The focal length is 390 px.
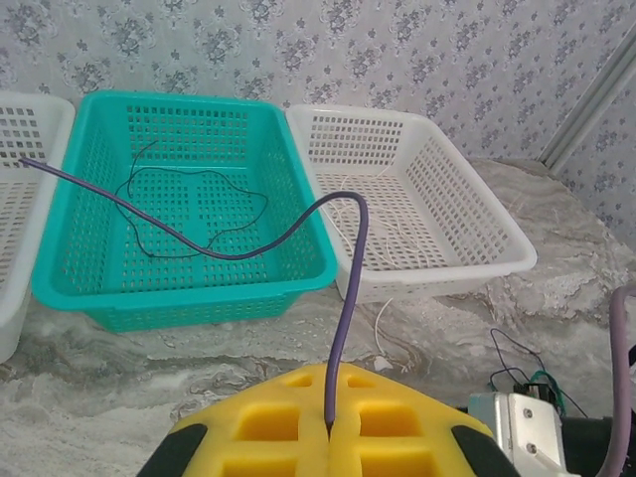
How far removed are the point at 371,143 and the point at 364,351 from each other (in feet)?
1.22

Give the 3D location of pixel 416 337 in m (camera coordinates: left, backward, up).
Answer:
(-0.116, -0.480, -0.121)

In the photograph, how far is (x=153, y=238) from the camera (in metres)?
0.49

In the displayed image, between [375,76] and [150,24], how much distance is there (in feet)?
1.15

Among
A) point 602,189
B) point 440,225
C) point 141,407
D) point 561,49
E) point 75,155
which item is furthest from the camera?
point 602,189

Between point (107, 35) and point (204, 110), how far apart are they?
15.0cm

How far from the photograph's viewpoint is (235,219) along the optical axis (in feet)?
1.80

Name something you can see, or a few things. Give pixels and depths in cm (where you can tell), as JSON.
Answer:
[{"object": "thin dark cable", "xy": [211, 243]}, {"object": "teal basket", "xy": [316, 250], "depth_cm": 41.1}]

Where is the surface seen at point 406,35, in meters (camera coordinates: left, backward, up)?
(-0.136, -0.624, 0.329)

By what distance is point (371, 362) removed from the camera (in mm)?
443

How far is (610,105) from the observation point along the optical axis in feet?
2.66

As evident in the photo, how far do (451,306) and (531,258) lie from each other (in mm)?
119

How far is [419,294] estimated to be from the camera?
499mm

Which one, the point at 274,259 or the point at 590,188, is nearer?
the point at 274,259

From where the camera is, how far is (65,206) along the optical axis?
1.208ft

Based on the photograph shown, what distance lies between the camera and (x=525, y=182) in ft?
2.67

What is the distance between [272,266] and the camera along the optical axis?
0.50 m

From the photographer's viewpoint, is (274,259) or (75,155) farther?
(274,259)
